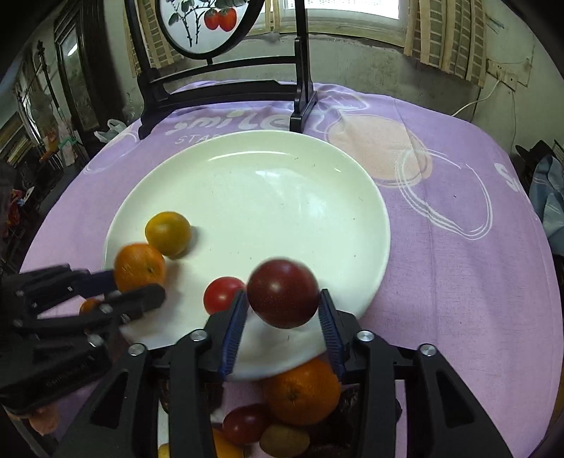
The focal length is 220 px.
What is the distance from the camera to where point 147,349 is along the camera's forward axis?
0.06 meters

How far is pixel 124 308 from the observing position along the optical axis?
9.5cm

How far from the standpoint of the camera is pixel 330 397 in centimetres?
9.2

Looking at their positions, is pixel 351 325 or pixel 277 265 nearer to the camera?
pixel 351 325

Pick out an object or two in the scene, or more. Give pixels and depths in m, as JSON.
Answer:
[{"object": "plum", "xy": [283, 293], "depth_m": 0.108}, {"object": "cloth", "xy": [458, 264], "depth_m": 0.152}]

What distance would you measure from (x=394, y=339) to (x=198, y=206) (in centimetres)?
21.6

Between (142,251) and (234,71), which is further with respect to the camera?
(234,71)

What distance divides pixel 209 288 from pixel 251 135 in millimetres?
189

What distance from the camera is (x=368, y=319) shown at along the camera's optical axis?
5.65 inches

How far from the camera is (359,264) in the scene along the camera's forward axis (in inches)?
5.92

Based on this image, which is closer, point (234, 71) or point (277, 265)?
point (277, 265)

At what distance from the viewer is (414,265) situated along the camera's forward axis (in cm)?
16.2

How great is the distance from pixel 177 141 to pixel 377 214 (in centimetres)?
32.0

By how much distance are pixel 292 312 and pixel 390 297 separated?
0.09m

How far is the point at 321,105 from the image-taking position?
0.34 metres

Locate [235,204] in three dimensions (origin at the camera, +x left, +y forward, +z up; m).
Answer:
(0.047, 0.208, 0.035)

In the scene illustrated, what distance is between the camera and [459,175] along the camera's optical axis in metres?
0.21

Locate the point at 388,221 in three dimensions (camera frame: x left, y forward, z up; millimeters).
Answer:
(-78, 148, 14)
